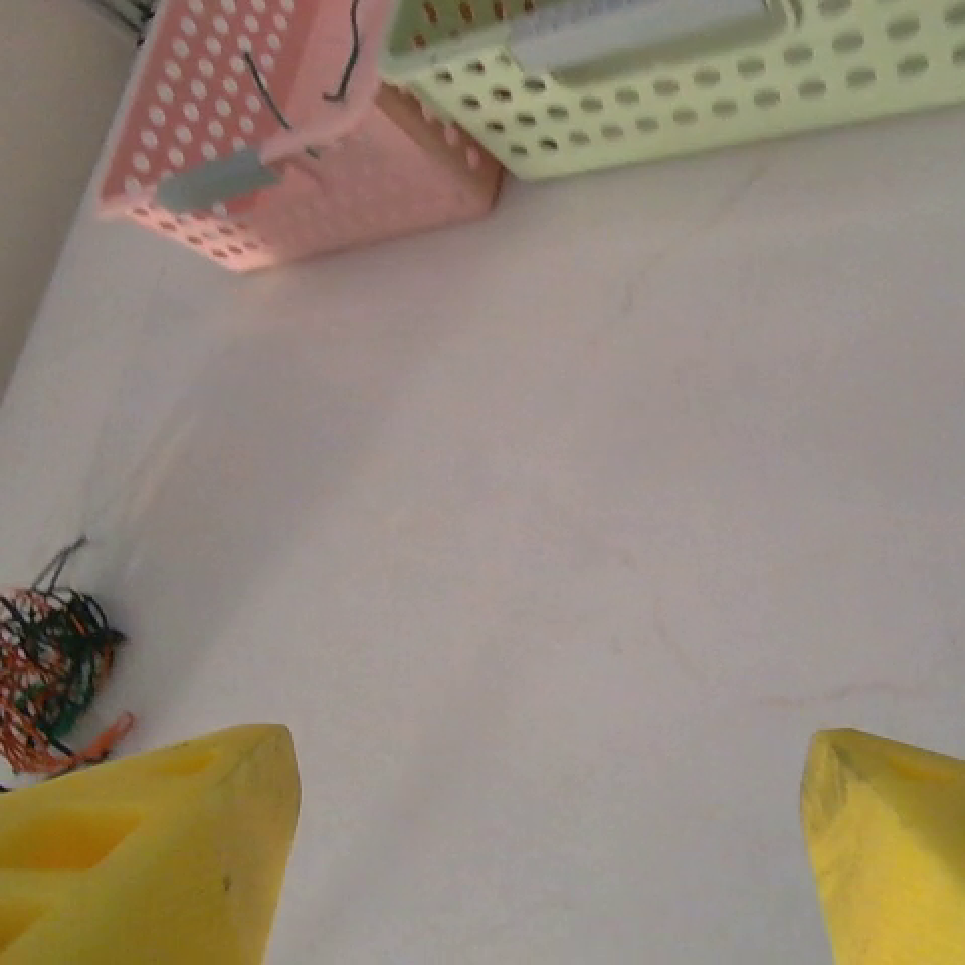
The alignment correction needed for the pale green basket at (x=839, y=61) in the end effector's frame is 8.6 centimetres to the right and 7.9 centimetres up.
Measured from the fingertips, the pink basket at (x=403, y=171) is 28.3 centimetres away.
Looking down the gripper's axis, the fingertips are behind the pale green basket at (x=839, y=61) by 19.6 centimetres.
